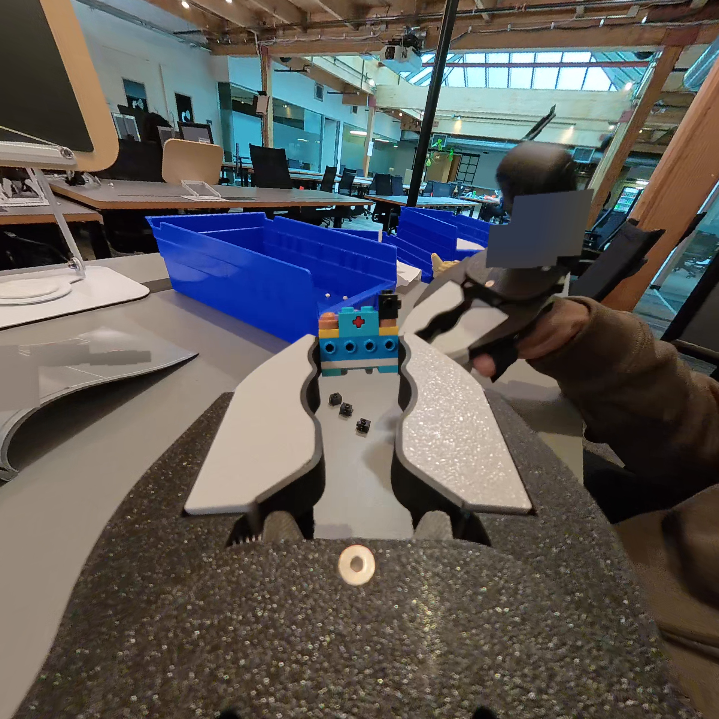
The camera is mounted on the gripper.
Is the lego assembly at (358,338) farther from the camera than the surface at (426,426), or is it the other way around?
the lego assembly at (358,338)
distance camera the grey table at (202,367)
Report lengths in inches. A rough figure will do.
about 12 inches
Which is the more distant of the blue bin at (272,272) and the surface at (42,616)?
the blue bin at (272,272)
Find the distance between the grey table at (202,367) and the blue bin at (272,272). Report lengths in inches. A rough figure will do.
about 5 inches
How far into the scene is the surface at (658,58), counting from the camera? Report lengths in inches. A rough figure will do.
about 155 inches
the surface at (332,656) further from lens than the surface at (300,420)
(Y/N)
N
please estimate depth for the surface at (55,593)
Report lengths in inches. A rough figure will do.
about 6 inches
